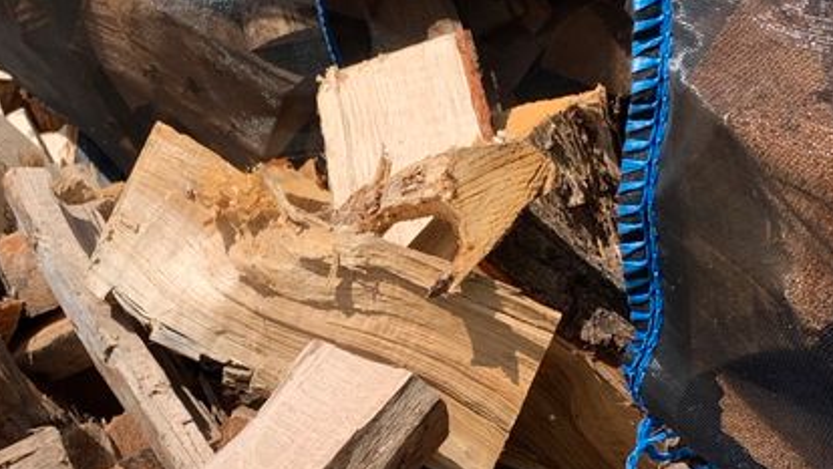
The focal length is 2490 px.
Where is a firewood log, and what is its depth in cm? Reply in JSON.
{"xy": [312, 290], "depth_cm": 140.8}
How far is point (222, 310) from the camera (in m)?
1.448
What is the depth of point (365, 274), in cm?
138.7
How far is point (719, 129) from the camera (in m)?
1.175
